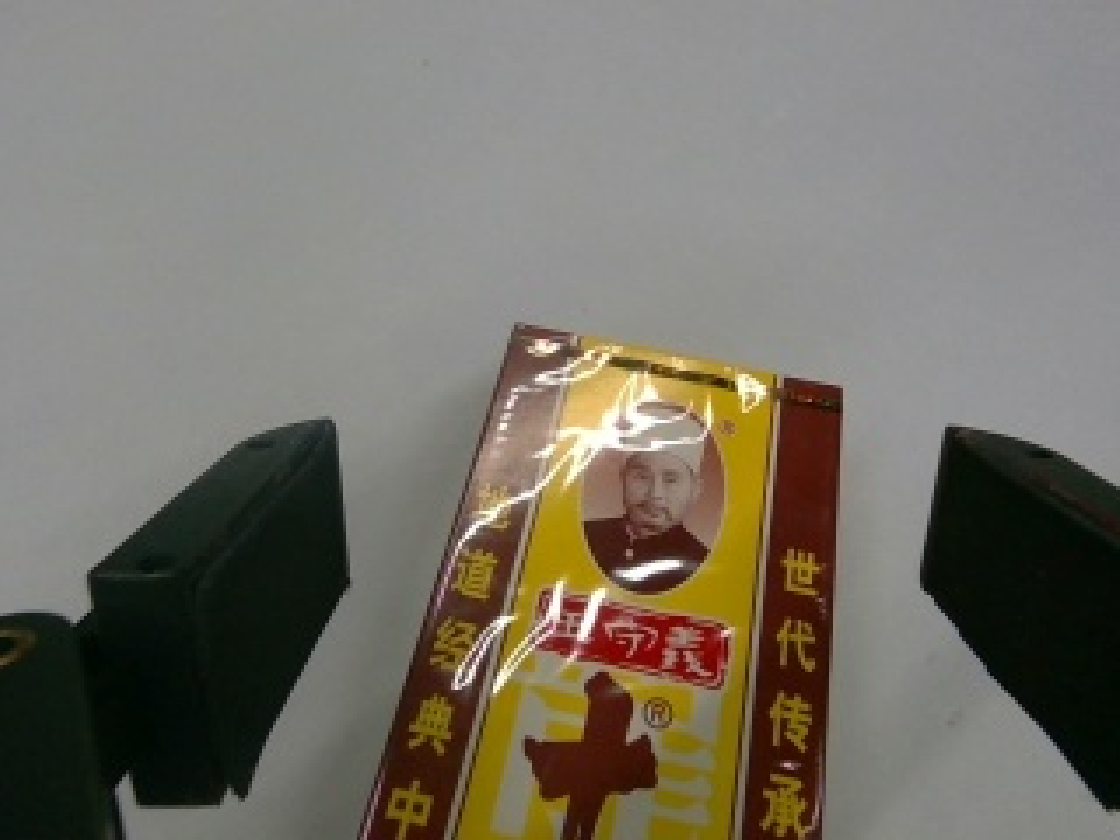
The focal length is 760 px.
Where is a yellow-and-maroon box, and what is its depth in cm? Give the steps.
Pixel: (614, 708)
Edges: (437, 582), (832, 601)
Span in the image = √((832 - 437)² + (601 - 582)²) = 395 px
Actual span ≈ 5.8 cm
Depth = focal length · actual span / span in the image = 760 · 5.8 / 395 = 11.2 cm
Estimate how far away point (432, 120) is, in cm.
19.1
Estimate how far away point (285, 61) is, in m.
0.20
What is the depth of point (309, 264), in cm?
16.8
